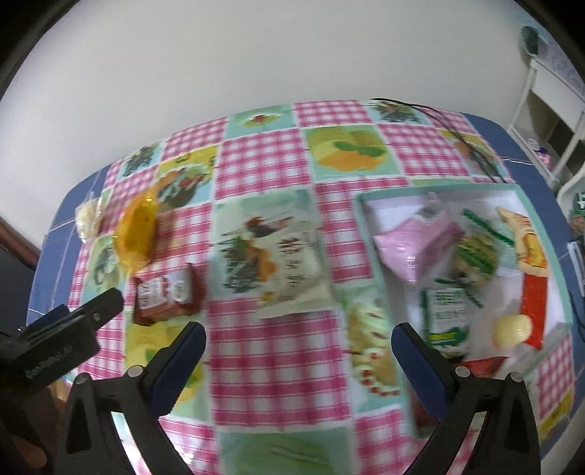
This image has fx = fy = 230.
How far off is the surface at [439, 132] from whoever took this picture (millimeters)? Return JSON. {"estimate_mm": 285}
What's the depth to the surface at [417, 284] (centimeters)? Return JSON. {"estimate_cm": 18.9}
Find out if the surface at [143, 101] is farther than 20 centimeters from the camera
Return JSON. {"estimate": true}
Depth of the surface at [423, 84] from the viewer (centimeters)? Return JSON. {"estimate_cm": 29.8}
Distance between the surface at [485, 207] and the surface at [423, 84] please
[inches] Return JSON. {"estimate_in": 11.6}
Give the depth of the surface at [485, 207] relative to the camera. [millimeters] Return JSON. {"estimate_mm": 218}
